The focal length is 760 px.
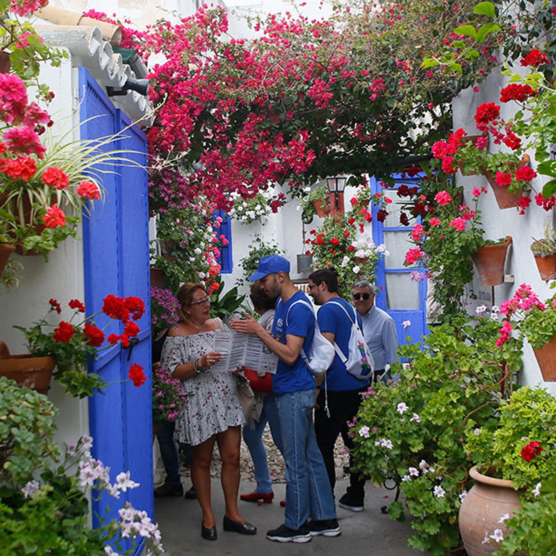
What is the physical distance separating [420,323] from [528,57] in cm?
979

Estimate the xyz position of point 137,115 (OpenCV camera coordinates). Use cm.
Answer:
(-97, -112, 523)

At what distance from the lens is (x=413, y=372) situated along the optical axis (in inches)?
198

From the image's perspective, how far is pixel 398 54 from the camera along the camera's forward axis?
231 inches

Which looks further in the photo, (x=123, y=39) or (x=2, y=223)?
(x=123, y=39)

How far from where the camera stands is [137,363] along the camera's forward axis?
15.8ft

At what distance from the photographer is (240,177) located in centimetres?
649

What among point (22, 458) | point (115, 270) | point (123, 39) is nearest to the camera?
point (22, 458)

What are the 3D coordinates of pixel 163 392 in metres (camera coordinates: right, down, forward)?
(-0.85, 0.85, 5.67)

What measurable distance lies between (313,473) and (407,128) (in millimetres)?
3293

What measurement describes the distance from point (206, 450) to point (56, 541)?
3192 mm

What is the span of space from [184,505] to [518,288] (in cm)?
341

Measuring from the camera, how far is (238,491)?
23.1 feet

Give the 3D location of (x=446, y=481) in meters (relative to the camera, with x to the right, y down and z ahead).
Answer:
(1.03, 1.25, 4.69)

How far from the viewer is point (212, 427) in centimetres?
556

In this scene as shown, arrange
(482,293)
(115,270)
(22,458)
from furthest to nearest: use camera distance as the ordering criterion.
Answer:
(482,293) > (115,270) > (22,458)

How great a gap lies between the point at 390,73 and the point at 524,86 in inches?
79.3

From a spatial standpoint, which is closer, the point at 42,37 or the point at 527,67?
the point at 42,37

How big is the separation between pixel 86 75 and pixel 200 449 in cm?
303

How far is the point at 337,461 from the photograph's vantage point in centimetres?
831

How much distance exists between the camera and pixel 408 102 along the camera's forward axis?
230 inches

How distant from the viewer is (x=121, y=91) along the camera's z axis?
14.4ft

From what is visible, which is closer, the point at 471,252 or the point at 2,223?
the point at 2,223
